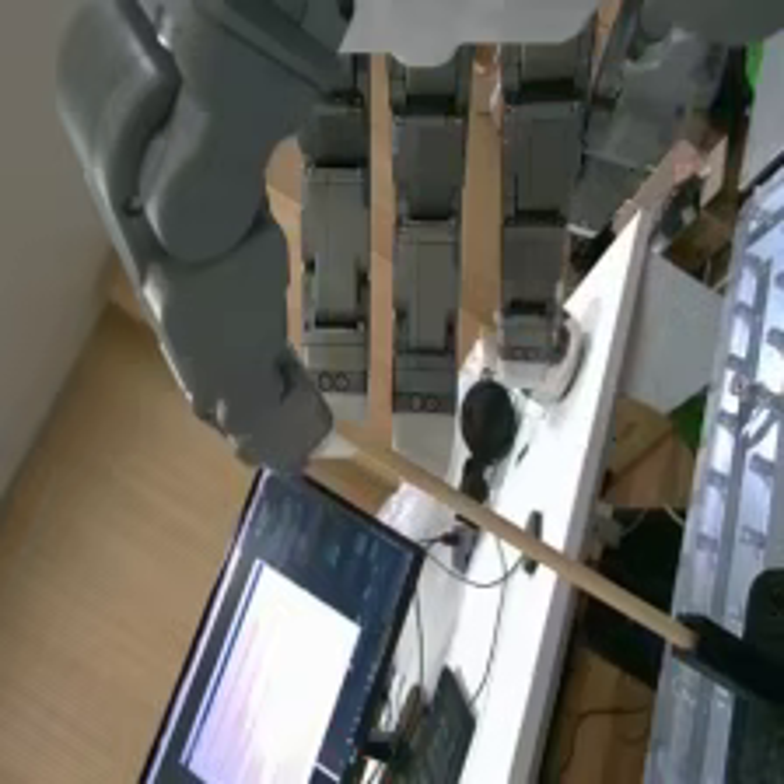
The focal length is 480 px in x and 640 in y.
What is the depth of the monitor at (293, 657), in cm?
81.3
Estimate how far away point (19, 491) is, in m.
2.320
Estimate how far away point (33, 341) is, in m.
2.092
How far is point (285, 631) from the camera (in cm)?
82.2
